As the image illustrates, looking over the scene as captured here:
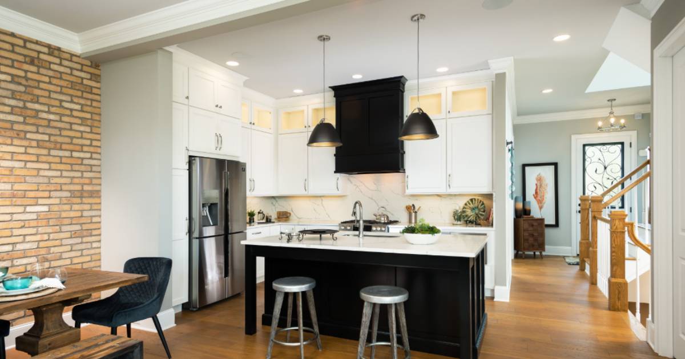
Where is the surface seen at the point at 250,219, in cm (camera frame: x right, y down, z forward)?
(-138, 60, 593)

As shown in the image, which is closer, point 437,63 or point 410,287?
point 410,287

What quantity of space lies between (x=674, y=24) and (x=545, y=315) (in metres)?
2.89

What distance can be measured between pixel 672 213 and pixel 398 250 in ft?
6.96

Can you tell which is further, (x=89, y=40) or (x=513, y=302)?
(x=513, y=302)

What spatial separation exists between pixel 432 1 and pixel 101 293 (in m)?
4.16

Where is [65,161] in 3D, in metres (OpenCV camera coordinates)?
(-2.64, -0.17, 3.79)

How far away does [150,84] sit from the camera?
3865 millimetres

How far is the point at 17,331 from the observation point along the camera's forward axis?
339 cm

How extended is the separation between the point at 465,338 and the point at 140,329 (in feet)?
9.80

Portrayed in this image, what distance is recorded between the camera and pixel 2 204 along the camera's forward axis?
11.0ft

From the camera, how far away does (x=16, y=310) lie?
205cm

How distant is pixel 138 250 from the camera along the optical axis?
389 centimetres

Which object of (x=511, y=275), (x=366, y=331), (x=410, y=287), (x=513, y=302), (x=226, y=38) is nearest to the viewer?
(x=366, y=331)

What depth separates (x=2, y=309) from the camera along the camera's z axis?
6.48 ft

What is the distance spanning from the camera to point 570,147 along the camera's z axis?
26.4 ft

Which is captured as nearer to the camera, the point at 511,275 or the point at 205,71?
the point at 205,71

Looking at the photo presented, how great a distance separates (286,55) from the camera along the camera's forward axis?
14.4 feet

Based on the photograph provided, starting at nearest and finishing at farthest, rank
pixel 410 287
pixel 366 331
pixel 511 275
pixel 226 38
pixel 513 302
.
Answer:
pixel 366 331
pixel 410 287
pixel 226 38
pixel 513 302
pixel 511 275

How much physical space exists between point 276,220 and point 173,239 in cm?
256

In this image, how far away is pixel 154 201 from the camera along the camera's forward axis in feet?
12.6

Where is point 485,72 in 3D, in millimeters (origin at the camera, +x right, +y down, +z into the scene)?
(1794, -1346, 4977)

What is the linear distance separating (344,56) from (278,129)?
2.31m
